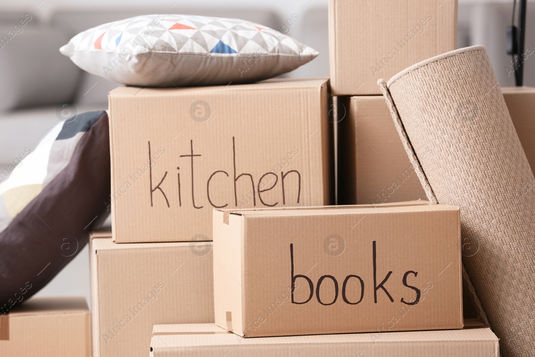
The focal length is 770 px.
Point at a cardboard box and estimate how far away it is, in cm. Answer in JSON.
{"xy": [337, 270], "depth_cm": 114.7}
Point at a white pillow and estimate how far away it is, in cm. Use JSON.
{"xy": [186, 51], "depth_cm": 127.5}
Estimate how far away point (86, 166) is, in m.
1.318
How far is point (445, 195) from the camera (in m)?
1.215
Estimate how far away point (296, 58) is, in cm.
136.6
